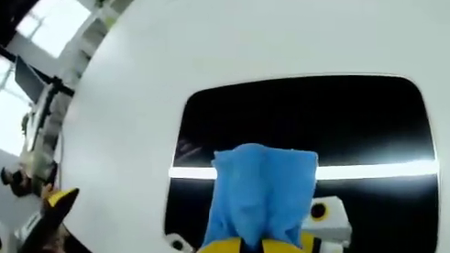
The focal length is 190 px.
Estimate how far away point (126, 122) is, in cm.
25.1
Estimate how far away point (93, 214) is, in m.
0.232
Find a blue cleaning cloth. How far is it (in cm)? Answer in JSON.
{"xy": [264, 185], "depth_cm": 11.3}
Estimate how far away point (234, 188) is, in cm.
11.3
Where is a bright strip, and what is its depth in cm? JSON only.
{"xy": [360, 171], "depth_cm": 11.8}
